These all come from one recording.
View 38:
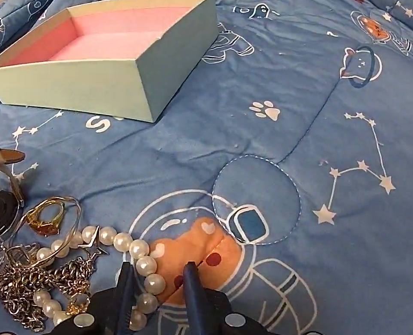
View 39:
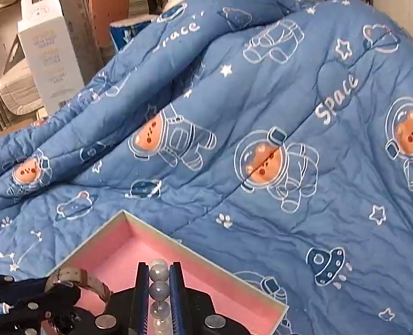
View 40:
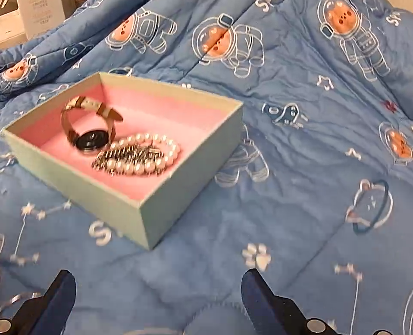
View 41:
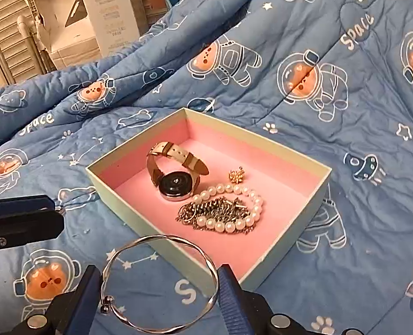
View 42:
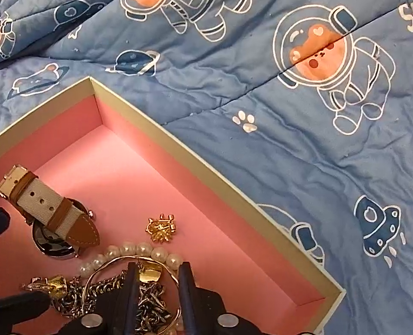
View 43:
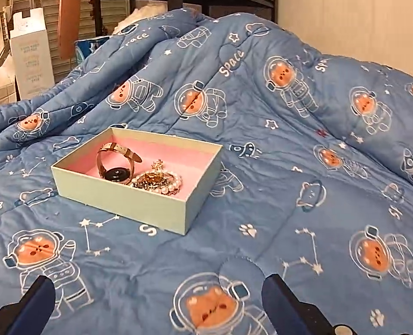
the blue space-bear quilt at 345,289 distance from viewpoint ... 24 cm
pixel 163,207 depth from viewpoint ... 28 cm
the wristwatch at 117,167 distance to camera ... 41 cm
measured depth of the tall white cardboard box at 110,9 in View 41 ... 56 cm
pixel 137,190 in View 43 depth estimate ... 28 cm
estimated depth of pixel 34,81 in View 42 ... 22 cm
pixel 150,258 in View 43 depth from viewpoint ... 26 cm
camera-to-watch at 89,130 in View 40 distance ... 28 cm
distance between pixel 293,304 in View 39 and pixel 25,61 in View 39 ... 137 cm
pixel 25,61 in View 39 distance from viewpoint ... 98 cm
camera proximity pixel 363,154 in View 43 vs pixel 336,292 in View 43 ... Pixel 336,292 in View 43
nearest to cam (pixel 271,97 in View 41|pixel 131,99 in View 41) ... Pixel 271,97 in View 41
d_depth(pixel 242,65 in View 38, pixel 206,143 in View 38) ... 5 cm
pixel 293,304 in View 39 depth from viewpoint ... 23 cm
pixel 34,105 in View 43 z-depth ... 47 cm
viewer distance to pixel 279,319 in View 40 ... 7 cm
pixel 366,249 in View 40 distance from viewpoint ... 18 cm
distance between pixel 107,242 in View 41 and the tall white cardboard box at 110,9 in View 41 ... 59 cm
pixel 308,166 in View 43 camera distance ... 46 cm
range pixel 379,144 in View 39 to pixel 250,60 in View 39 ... 18 cm
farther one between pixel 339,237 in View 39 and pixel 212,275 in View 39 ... Pixel 339,237 in View 39
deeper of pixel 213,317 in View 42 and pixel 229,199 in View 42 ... Pixel 229,199 in View 42
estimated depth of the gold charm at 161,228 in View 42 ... 15 cm
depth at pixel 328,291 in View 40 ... 16 cm
